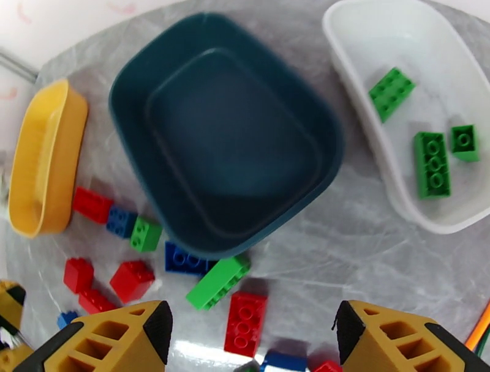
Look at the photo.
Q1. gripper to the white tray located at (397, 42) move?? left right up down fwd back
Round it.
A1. It needs 18 centimeters right, 13 centimeters up and 24 centimeters forward.

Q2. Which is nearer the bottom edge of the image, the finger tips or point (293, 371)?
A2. Point (293, 371) is nearer the bottom of the image than the finger tips.

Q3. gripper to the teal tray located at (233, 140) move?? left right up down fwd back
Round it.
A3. It needs 2 centimeters left, 1 centimeter up and 20 centimeters forward.

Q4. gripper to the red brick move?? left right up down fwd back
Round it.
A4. It needs 1 centimeter left, 13 centimeters down and 8 centimeters forward.

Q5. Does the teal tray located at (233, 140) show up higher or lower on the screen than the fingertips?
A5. In the image, the teal tray located at (233, 140) appears higher than the fingertips.

